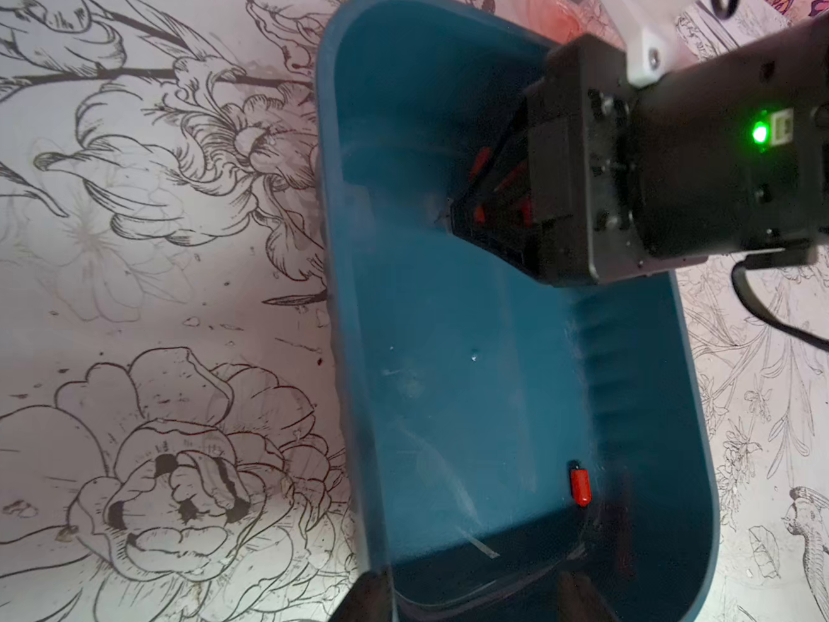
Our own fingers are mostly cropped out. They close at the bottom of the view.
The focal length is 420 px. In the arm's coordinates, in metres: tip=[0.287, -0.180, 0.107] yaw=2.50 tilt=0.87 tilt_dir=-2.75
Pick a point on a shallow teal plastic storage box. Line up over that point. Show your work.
Shallow teal plastic storage box: pixel (498, 375)
Where the gripper would land: (354, 542)
Offset right in the image ≈ 0.062 m
Offset up in the image ≈ 0.069 m
Image right, in the arm's axes = (cos(yaw), sin(yaw)) = (cos(2.50), sin(2.50)) = (-0.801, 0.598)
Image up, in the arm's axes = (-sin(yaw), cos(yaw)) = (-0.598, -0.801)
Move = offset right × image right + offset up × image up = 0.062 × (-0.801, 0.598) + 0.069 × (-0.598, -0.801) = (-0.091, -0.018) m
Goal = tip + move = (0.287, -0.180) + (-0.091, -0.018) = (0.196, -0.198) m
Length of the move = √((-0.091)² + (-0.018)²) = 0.093 m
Lined up to begin with (within 0.02 m)? 0.093 ≥ 0.02, so no
